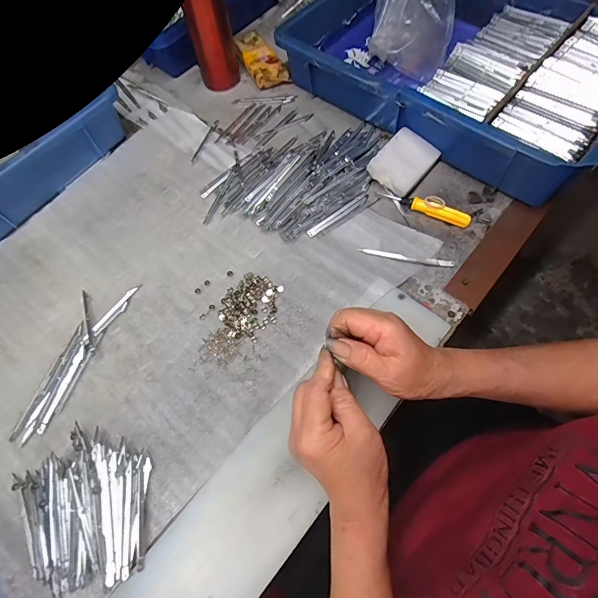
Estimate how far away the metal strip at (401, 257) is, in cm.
42.0
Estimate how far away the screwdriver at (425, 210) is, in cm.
44.4
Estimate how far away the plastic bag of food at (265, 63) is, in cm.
56.9
